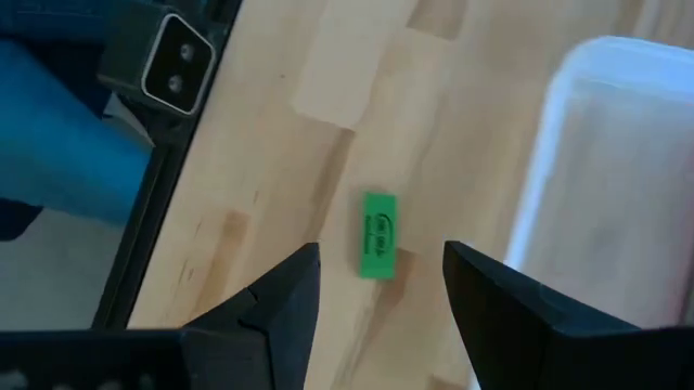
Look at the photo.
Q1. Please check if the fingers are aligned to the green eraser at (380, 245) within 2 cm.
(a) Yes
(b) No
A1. (b)

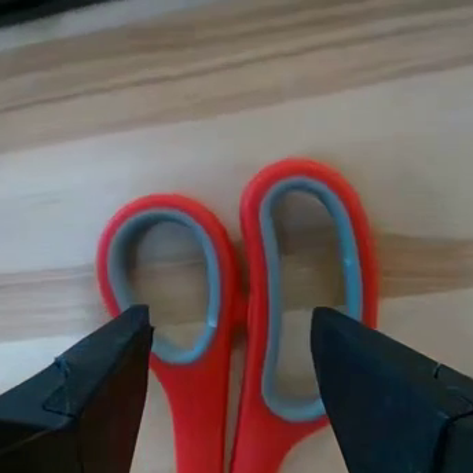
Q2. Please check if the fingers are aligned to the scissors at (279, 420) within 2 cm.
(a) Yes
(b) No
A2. (b)

